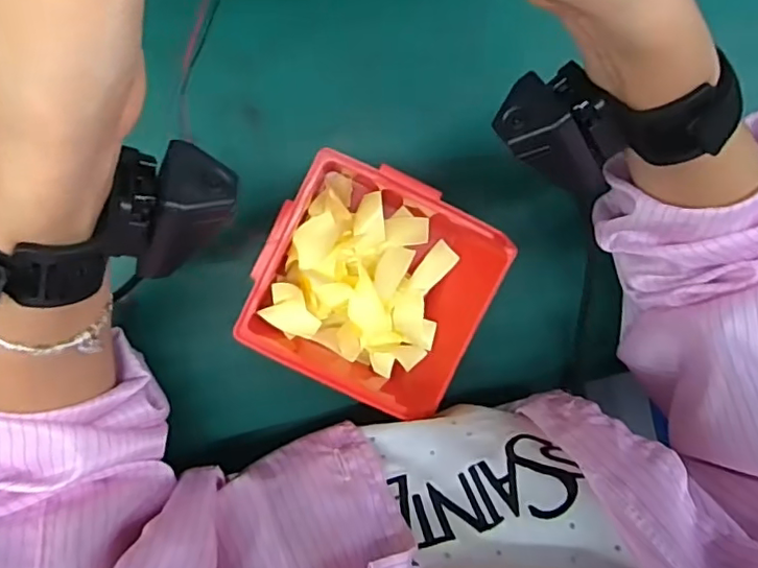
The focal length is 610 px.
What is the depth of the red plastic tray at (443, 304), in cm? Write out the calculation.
Endpoints: (270, 233), (474, 335)
Actual size ≈ 14.2 cm
Apparent size = sqrt((474 - 270)^2 + (335 - 233)^2) = 228 px
Depth = focal length * actual size / apparent size = 610 * 14.2 / 228 = 38.0 cm
